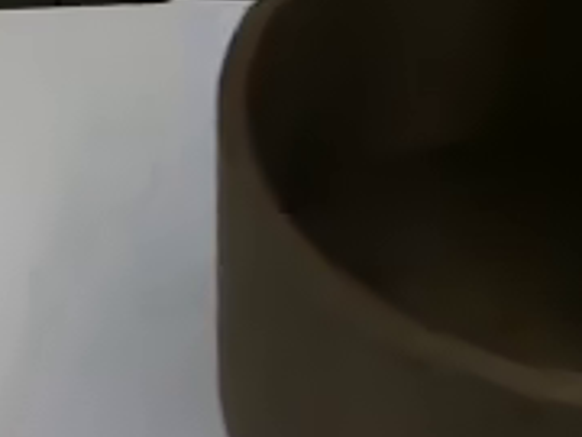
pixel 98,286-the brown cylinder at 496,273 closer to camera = brown cylinder at 496,273
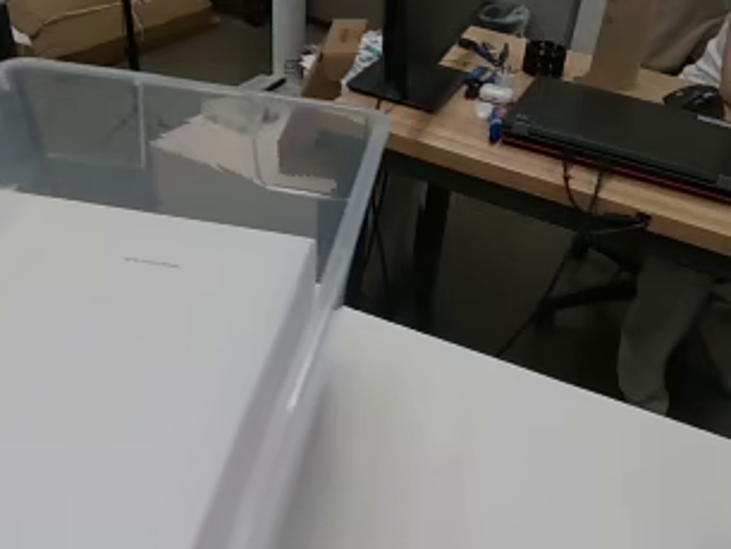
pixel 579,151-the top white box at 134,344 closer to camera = top white box at 134,344
